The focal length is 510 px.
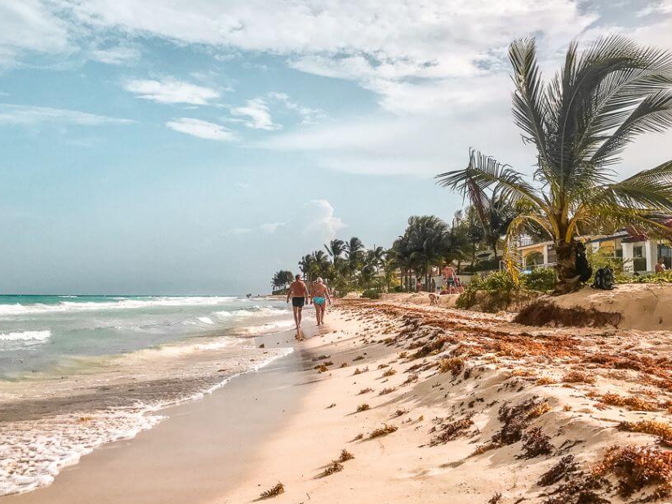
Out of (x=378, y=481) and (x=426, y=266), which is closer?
(x=378, y=481)

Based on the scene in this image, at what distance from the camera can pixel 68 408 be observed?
757 centimetres

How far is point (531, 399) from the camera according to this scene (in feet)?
14.5

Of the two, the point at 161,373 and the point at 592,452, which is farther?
the point at 161,373

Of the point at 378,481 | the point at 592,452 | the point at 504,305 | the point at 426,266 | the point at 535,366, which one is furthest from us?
the point at 426,266

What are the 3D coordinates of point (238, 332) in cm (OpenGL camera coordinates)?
(-419, -347, -2182)

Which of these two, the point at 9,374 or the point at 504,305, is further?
the point at 504,305

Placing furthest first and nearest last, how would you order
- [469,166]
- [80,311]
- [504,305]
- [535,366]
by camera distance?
[80,311] > [504,305] > [469,166] > [535,366]

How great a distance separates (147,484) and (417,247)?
56.2m

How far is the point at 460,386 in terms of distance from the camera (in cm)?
583

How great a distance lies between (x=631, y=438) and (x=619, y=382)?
7.33 feet

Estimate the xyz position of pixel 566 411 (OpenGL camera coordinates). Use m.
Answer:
(1.73, -1.20, -3.94)

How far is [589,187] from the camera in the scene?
488 inches

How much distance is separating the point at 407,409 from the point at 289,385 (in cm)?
368

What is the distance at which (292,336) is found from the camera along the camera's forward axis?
18555 mm

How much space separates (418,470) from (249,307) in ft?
202

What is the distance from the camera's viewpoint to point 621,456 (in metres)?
2.92

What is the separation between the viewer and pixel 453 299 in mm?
30134

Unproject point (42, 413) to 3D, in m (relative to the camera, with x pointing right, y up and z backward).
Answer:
(-4.22, -2.32, -7.22)

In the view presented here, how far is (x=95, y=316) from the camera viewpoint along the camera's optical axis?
37090 mm

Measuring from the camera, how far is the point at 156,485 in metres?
4.55

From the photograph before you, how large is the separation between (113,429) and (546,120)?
12.6 metres

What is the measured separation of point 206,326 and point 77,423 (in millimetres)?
20425
